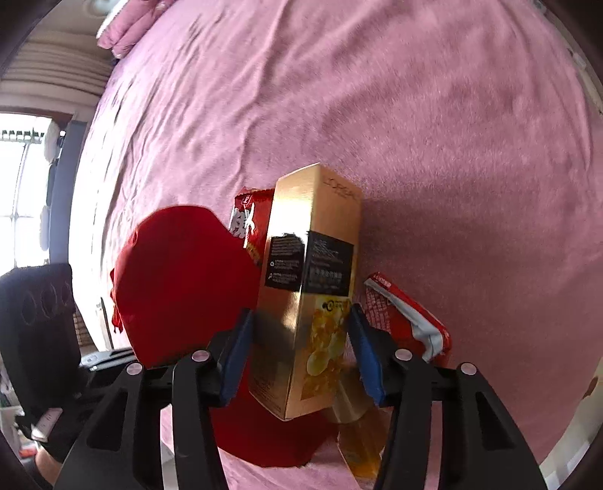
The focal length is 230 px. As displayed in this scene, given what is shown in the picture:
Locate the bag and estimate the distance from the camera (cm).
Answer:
(181,286), 12.5 cm

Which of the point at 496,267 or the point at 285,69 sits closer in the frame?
the point at 496,267

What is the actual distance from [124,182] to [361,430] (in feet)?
1.665

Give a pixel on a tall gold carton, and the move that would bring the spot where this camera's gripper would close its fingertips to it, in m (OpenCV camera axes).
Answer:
(305, 286), offset (0.001, -0.023, -0.033)

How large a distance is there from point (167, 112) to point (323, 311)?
14.13 inches

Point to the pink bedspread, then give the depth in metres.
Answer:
(415, 132), 0.120 metres

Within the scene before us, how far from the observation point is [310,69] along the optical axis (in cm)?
15.0

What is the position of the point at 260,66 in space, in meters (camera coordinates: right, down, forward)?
(-0.040, -0.187, 0.173)

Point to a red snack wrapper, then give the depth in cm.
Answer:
[247,226], 15.2 cm

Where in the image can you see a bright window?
(22, 189)

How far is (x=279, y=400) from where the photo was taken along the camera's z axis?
0.314 feet

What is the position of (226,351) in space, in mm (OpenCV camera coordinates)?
(-29, 39, 83)

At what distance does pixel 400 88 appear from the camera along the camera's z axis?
120mm

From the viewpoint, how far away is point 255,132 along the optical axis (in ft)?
0.577

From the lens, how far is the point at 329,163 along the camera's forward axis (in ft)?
0.486

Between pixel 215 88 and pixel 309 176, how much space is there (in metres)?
0.215

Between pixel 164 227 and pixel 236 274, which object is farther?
pixel 236 274

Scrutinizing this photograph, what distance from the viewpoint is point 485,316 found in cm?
10.4

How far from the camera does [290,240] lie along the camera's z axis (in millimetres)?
105

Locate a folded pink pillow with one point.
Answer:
(124, 33)

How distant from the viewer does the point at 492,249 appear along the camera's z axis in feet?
0.335

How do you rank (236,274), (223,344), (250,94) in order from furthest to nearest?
(250,94)
(236,274)
(223,344)

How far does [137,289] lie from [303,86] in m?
0.192
